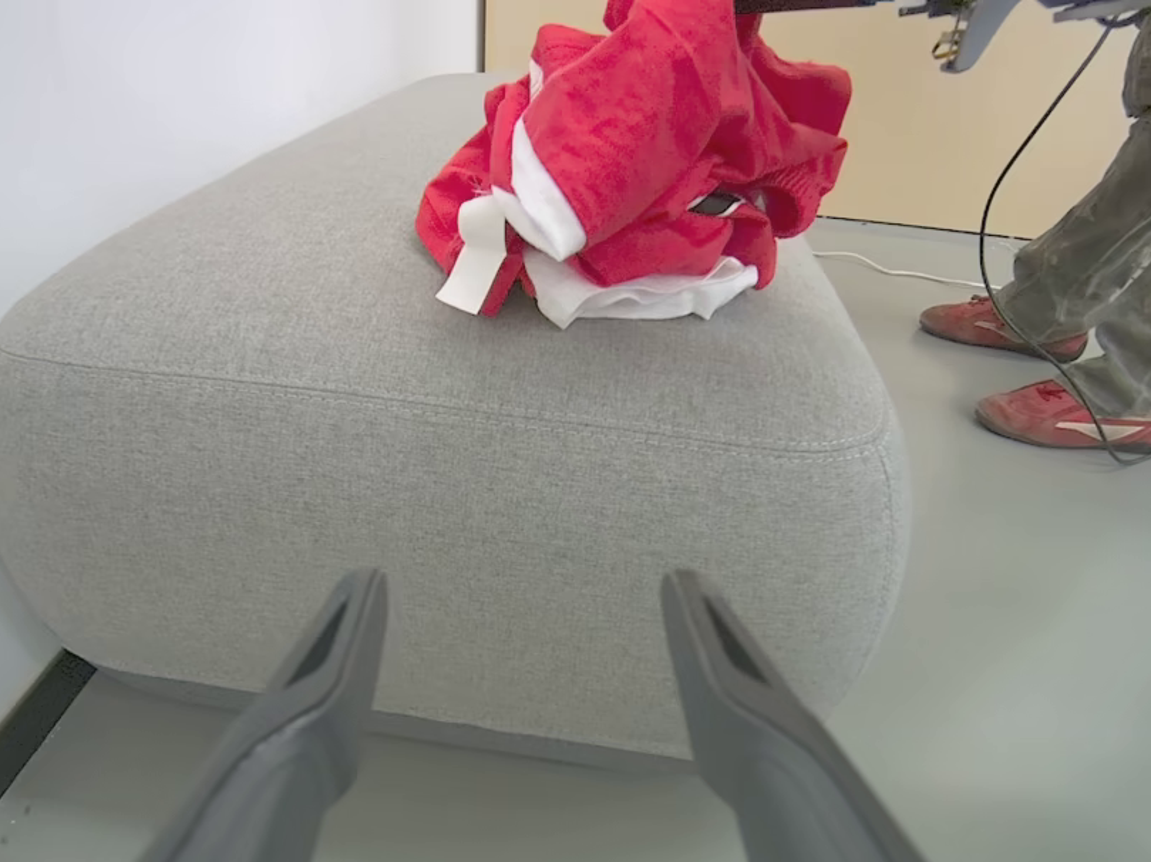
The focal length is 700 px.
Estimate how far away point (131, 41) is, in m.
0.51
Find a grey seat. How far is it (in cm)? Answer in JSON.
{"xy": [426, 428], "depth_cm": 33.4}
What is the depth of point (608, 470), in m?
0.33
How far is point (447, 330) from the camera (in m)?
0.35
